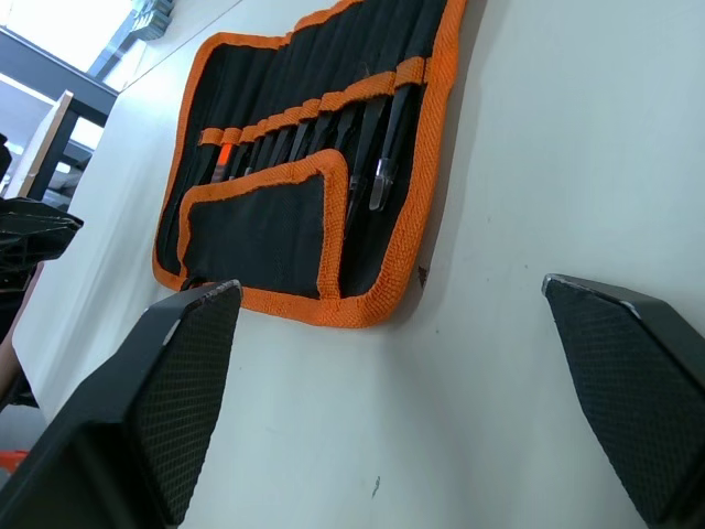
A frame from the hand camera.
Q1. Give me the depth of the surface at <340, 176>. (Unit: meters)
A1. 0.15 meters.

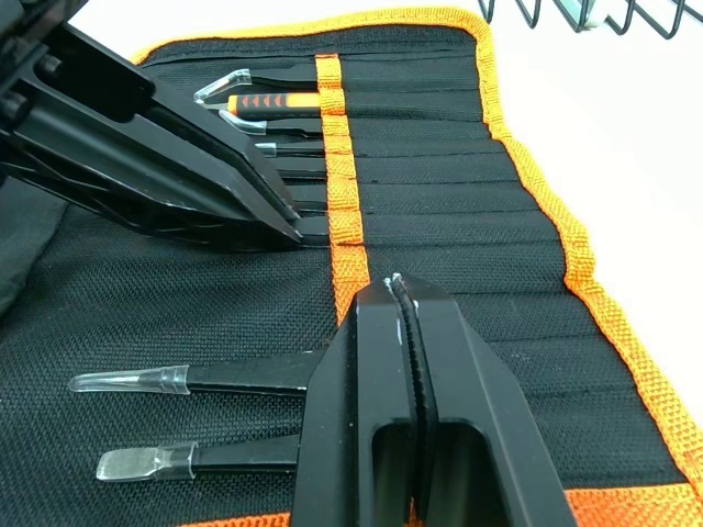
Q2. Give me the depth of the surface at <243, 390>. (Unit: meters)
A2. 0.09 meters.

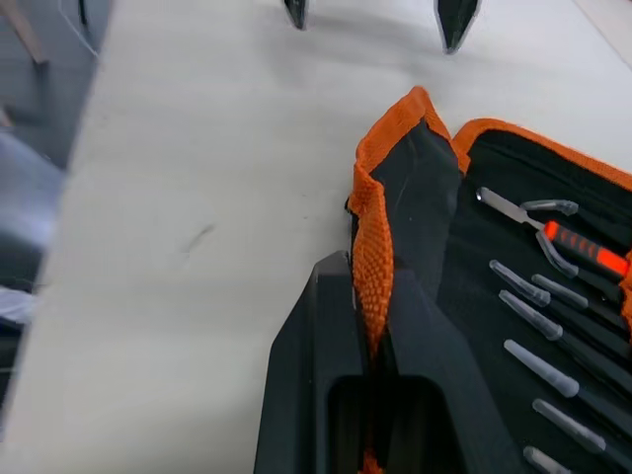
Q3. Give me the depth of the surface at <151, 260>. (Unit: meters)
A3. 0.12 meters.

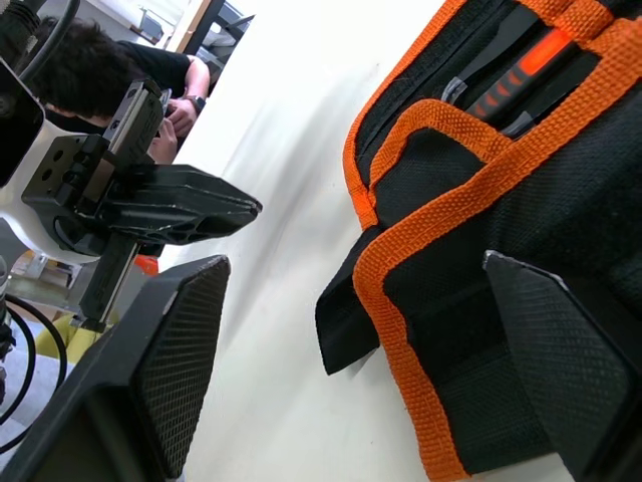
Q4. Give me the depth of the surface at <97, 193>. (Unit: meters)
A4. 0.18 meters.

